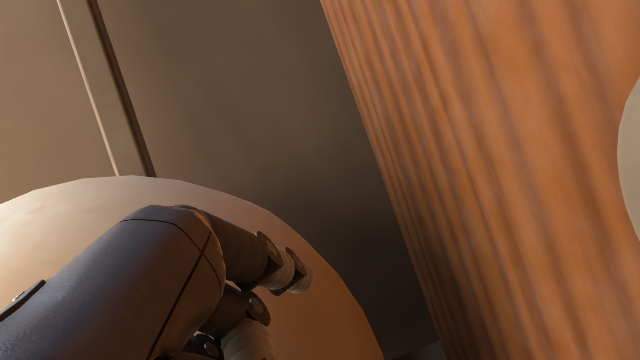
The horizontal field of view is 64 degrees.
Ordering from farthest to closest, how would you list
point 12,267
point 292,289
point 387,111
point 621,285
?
point 387,111, point 12,267, point 621,285, point 292,289

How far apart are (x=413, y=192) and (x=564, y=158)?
0.353m

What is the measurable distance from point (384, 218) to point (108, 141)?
77.3cm

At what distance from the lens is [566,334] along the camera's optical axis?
394mm

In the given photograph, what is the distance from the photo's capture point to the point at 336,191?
53.40 inches

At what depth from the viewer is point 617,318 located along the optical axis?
0.322 m

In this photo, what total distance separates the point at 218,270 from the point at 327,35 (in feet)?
4.320

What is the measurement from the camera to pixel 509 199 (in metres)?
0.411

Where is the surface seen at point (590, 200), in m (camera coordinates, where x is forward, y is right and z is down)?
(0.308, 0.162, 0.012)

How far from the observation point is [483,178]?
0.446 meters

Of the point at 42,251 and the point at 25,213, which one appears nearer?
the point at 42,251

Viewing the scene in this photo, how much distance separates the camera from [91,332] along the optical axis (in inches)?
3.36

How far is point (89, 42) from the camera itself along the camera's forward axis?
799 millimetres

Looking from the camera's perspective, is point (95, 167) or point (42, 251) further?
point (95, 167)

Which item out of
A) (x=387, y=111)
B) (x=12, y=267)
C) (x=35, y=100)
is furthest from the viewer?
(x=35, y=100)

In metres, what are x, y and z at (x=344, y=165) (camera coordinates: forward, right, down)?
(1.362, 0.065, -0.038)

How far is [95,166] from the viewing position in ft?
4.272

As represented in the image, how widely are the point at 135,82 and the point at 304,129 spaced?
450 millimetres

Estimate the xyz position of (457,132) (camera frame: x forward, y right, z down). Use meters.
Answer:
(0.467, 0.124, -0.043)

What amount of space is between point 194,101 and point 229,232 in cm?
123.7

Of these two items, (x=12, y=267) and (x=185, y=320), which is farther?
(x=12, y=267)

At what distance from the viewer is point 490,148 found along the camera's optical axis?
16.27 inches

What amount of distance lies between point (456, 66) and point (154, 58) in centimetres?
107.9
